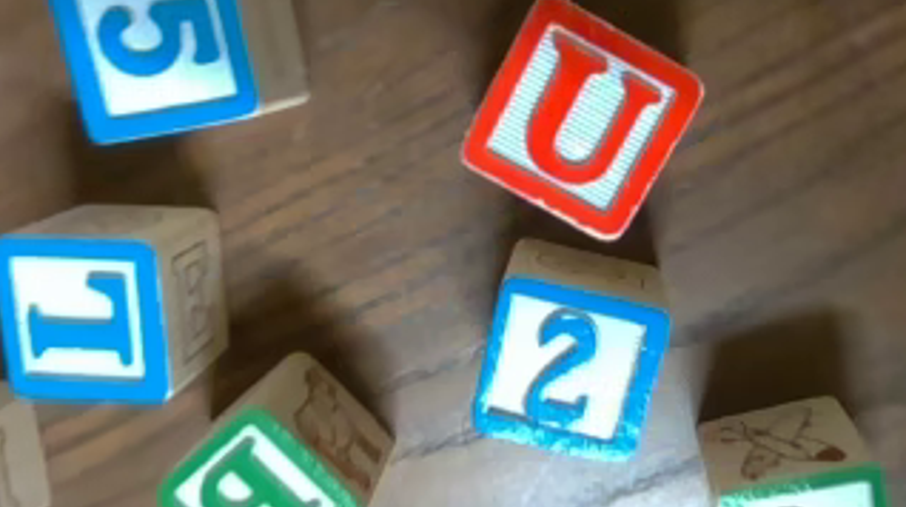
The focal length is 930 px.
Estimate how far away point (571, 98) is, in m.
0.15
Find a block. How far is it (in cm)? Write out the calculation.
Location: (591, 103)
Edges: (533, 204), (628, 35)
Apparent size = √((628 − 533)² + (204 − 35)²) = 194 px
Real size ≈ 3.0 cm
Depth = focal length × real size / apparent size = 930 × 3.0 / 194 = 14.4 cm
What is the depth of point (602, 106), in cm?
14.7
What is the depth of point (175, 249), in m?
0.17
